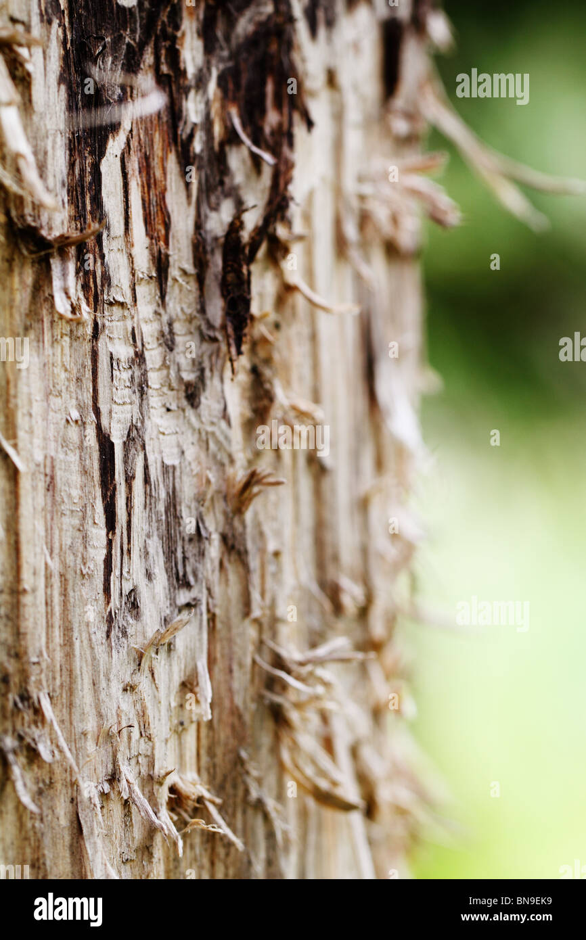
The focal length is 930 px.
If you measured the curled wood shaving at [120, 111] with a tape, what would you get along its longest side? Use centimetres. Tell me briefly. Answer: Probably 3.2 centimetres.
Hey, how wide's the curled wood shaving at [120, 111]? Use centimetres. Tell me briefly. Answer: Just about 0.5 centimetres.
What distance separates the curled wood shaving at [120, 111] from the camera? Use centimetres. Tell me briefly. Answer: 29.5 centimetres, roughly.
